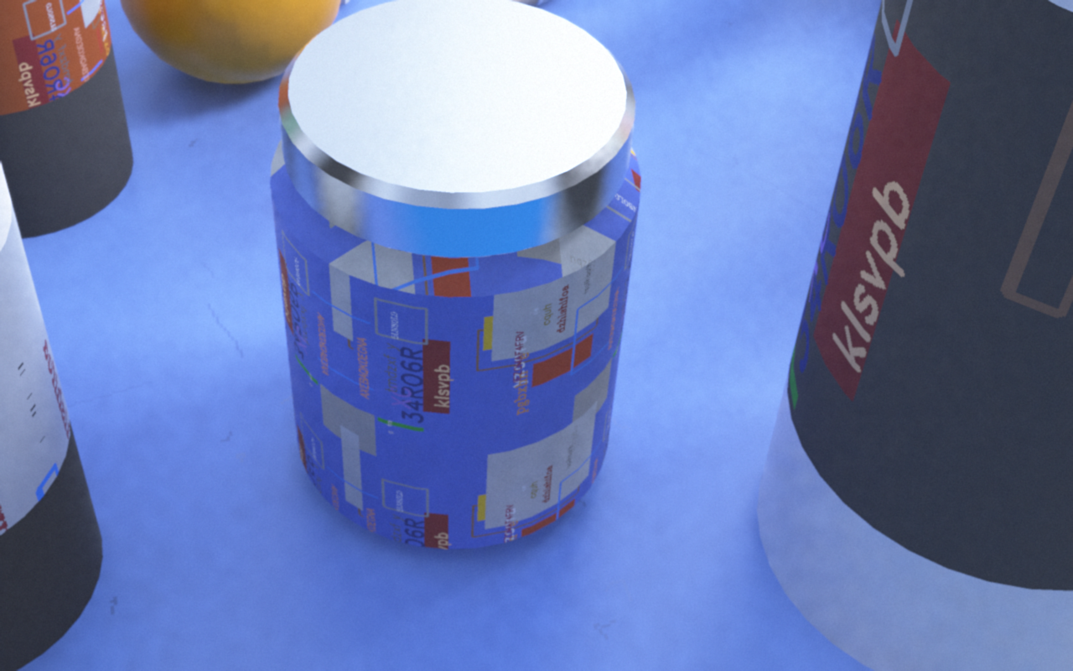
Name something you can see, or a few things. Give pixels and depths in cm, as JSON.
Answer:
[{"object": "jar", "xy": [454, 264], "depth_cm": 25.4}]

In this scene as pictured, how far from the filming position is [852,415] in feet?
0.868

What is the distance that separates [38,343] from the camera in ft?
0.845

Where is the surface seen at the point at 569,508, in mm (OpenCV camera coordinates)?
(7, 38, 316)

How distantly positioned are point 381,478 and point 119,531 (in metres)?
0.064

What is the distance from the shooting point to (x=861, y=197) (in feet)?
0.806

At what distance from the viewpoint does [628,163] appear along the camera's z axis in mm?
269

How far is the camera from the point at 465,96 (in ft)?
0.863

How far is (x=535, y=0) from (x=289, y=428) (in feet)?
0.638

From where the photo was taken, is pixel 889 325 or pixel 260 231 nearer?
pixel 889 325

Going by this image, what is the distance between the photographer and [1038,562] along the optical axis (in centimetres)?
25.9

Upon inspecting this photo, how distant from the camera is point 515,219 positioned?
0.247 meters

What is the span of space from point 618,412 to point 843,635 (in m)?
0.079

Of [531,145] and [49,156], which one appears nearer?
[531,145]

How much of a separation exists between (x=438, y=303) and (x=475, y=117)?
0.114ft

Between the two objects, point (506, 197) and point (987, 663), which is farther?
point (987, 663)

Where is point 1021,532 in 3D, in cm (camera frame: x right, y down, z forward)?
(8.7, 3.5, 25.4)

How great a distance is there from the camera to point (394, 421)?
0.918ft
